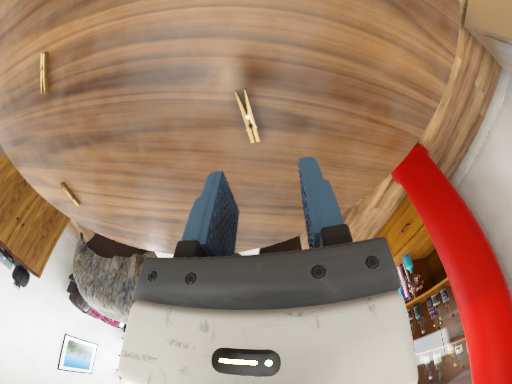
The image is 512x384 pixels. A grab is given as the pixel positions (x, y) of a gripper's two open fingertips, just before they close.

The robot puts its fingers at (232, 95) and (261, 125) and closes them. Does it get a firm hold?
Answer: No

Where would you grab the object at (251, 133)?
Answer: [[235, 118], [262, 111]]

